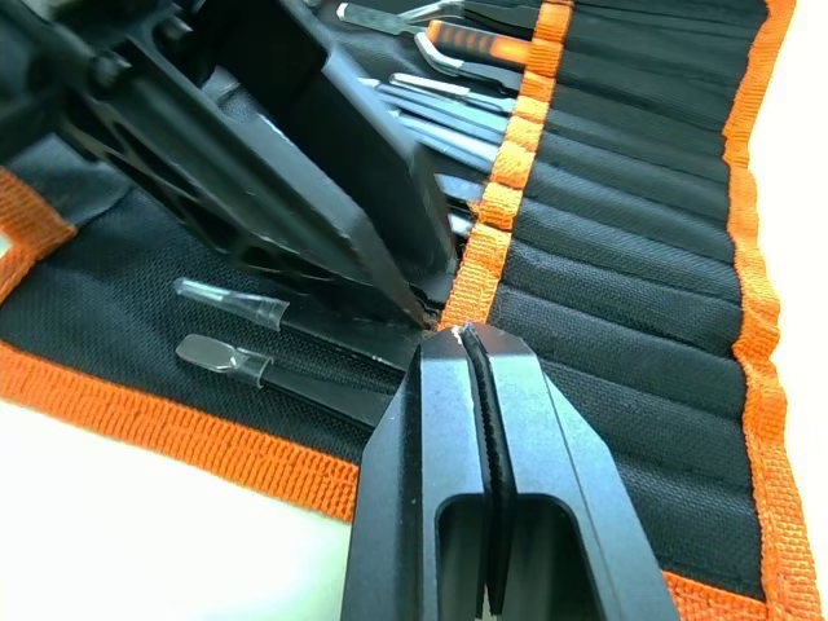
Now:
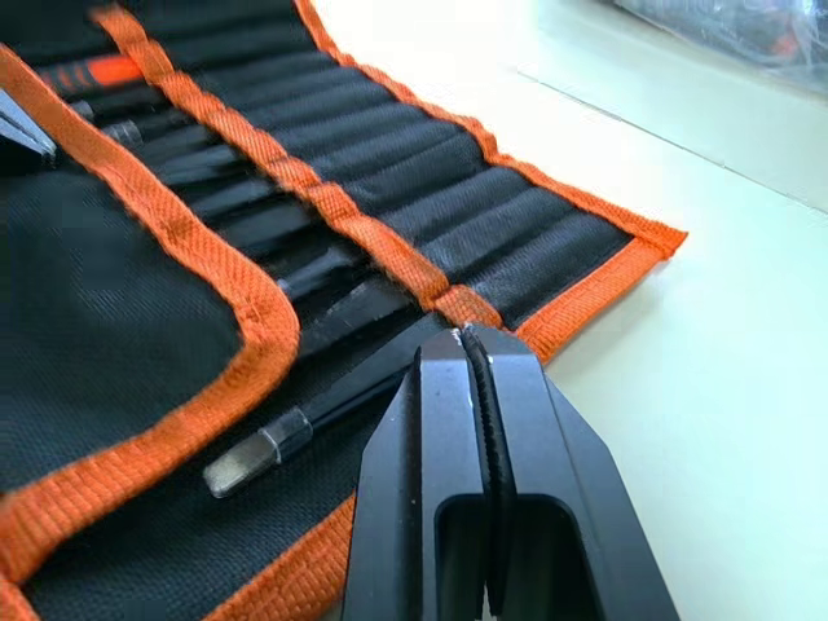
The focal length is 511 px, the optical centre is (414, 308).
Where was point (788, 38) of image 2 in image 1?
out of view
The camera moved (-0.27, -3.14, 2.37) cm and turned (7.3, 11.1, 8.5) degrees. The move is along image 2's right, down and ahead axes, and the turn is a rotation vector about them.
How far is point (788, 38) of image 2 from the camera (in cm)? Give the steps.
Same point in image 1: out of view, so can't triangulate
Depth ≈ 24.1 cm
